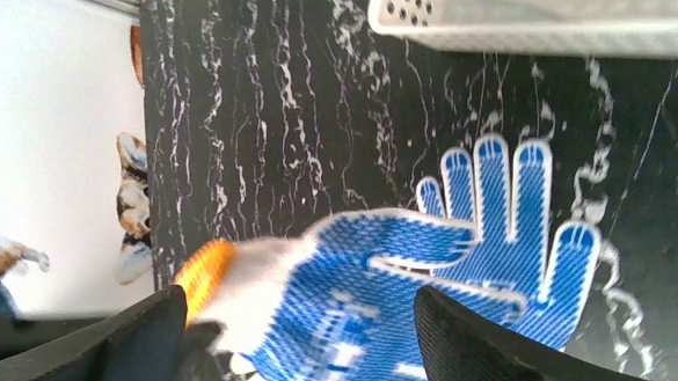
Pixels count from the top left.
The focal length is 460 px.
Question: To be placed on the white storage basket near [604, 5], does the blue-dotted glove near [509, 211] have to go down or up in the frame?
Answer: Up

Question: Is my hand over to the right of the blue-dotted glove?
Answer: No

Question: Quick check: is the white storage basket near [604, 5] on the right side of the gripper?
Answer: Yes

